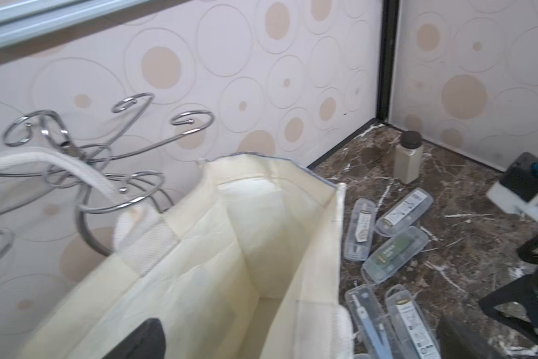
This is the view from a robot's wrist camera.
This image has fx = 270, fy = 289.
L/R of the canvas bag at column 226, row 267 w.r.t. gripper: left
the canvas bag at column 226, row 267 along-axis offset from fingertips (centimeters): 18
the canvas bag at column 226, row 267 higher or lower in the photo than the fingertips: higher
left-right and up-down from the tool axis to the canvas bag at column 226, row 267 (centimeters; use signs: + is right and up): -9, -15
